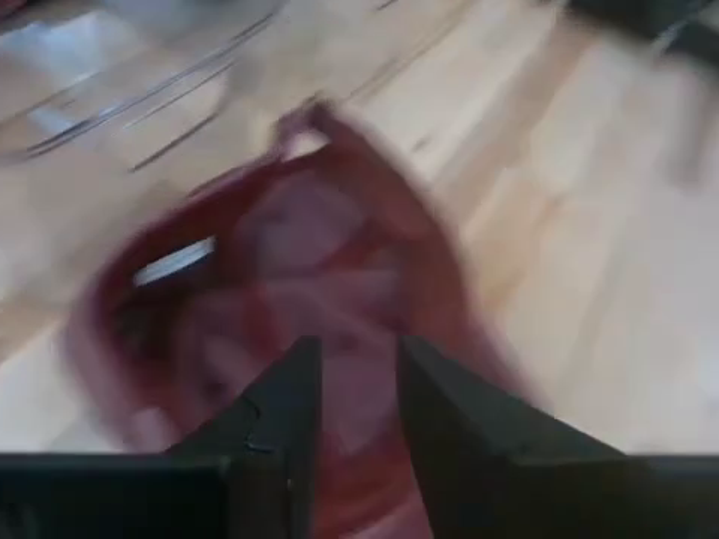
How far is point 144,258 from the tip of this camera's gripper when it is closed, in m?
0.127

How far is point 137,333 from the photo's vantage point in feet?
0.655

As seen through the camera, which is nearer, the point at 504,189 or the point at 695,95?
the point at 504,189

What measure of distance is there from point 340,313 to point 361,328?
0.040 feet

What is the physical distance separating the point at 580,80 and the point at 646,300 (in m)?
0.238

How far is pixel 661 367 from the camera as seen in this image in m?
0.288

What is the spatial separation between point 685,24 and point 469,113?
0.306 meters

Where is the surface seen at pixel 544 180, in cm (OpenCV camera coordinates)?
(13.2, -6.4, 36.2)

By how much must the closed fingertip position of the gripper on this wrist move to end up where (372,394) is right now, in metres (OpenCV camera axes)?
(0.005, 0.038, 0.115)

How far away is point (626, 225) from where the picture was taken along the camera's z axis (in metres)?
0.354

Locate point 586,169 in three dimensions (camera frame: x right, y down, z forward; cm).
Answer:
(17.0, -7.5, 38.0)

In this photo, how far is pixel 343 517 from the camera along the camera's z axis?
0.201 meters

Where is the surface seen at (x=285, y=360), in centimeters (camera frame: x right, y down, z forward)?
(-1.4, 1.7, 8.9)

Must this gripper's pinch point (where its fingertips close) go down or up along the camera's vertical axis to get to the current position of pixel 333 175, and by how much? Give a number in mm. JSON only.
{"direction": "up", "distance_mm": 75}

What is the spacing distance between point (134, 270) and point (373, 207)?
0.136 metres

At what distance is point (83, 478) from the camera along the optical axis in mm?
34

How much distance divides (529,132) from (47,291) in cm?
35.1

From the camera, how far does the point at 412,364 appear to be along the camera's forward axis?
0.303 feet

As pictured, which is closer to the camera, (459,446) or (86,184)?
(459,446)

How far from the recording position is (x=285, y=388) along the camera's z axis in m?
0.077

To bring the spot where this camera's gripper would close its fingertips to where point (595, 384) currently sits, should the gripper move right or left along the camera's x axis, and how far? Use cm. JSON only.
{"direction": "right", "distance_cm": 12.6}

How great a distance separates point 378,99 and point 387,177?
12.4 centimetres

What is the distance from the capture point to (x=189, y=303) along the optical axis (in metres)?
0.218

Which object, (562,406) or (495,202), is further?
(495,202)

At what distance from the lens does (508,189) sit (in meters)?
0.347

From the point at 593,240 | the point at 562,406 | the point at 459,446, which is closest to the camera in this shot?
the point at 459,446

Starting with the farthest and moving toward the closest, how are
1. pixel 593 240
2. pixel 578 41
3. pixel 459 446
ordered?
pixel 578 41
pixel 593 240
pixel 459 446
